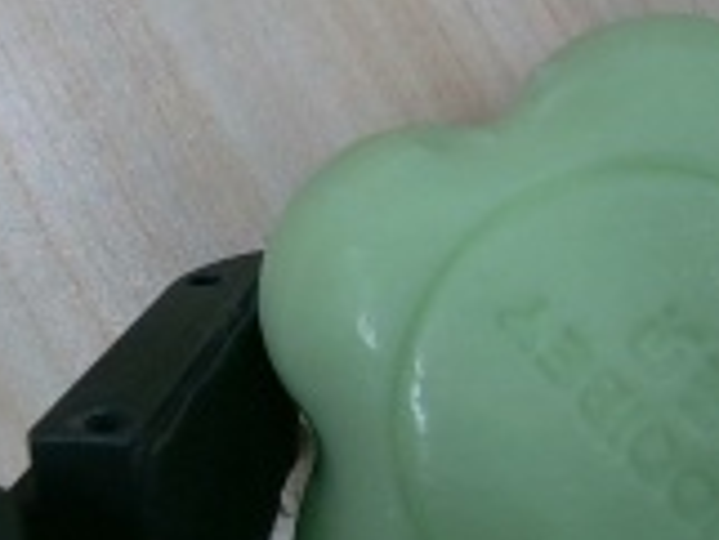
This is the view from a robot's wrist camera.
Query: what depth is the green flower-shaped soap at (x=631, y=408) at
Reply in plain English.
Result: Looks like 64 millimeters.
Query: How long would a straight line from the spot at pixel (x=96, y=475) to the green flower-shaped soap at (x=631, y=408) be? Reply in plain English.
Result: Somewhere around 36 millimeters.
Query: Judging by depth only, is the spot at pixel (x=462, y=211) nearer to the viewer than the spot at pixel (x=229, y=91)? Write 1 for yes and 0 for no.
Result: 1
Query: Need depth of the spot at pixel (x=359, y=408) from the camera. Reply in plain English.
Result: Roughly 69 millimeters.
